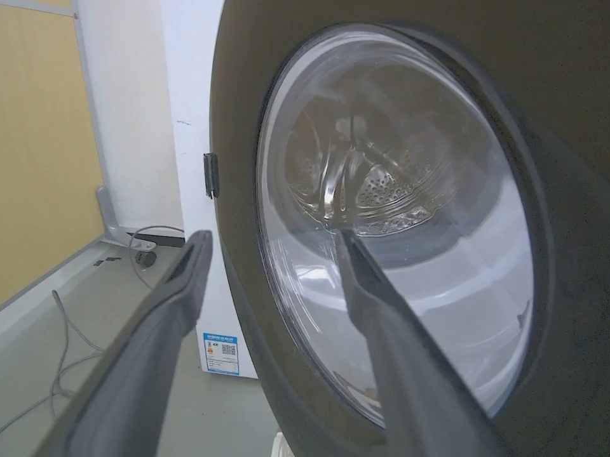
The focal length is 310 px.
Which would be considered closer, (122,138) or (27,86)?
(27,86)

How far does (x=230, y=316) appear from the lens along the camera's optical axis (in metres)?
0.557

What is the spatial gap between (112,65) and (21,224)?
52.1cm

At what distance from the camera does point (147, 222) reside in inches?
43.22

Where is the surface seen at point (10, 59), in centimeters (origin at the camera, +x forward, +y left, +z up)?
(63.9, 70.0, 40.3)

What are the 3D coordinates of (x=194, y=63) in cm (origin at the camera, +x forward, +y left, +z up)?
(37.8, 14.2, 21.1)

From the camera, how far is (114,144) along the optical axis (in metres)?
0.965

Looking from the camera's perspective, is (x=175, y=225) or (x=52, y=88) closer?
(x=52, y=88)

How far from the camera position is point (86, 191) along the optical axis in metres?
0.929

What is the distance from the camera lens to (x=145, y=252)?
1.021 meters

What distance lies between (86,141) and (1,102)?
260 millimetres

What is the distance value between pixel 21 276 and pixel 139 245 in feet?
1.135

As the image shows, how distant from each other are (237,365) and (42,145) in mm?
777

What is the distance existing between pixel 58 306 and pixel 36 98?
0.578 m

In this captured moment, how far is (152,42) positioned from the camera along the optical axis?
0.820 meters

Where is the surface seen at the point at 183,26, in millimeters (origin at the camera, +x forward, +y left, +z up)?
(361, 151, 251)

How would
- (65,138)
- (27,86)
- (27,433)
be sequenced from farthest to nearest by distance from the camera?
(65,138), (27,86), (27,433)

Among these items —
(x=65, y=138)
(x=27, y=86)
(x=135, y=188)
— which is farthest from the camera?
(x=135, y=188)

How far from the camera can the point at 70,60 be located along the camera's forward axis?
2.618 ft

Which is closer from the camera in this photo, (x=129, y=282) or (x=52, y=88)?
(x=52, y=88)

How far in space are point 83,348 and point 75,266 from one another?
0.351 meters

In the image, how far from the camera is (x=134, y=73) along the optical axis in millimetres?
861

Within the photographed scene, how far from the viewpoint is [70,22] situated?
0.777 m
